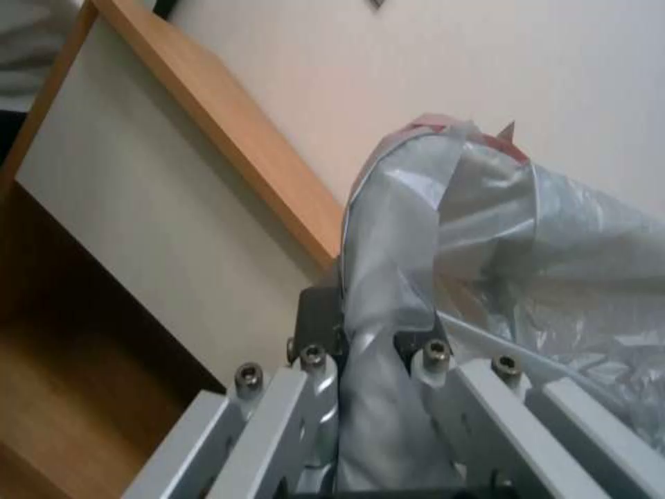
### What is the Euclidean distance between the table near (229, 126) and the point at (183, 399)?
459 millimeters.

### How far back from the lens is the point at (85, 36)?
296 millimeters.

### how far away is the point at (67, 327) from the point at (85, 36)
382 millimeters.

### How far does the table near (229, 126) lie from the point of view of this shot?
312 millimeters.

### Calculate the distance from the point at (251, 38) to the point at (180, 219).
361 millimeters.

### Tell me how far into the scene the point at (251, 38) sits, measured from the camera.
581 millimeters.

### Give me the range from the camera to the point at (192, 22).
579 millimeters.

